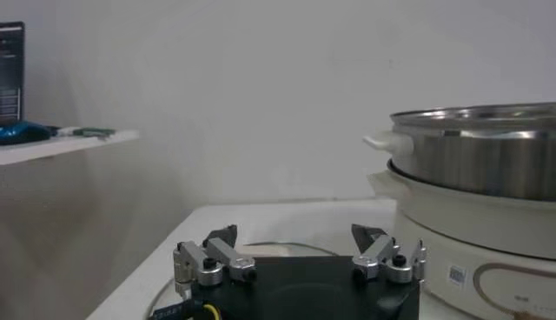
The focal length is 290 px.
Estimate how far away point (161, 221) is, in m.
0.780
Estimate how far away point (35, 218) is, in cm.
81.1
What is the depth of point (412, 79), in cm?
64.4
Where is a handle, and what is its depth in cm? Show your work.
Position in the image: (394, 143)
Endpoints: (366, 143), (413, 143)
Span in the image = 413 - 366 = 47 px
Real span ≈ 5.4 cm
Depth = focal length * real span / span in the image = 290 * 5.4 / 47 = 33.3 cm
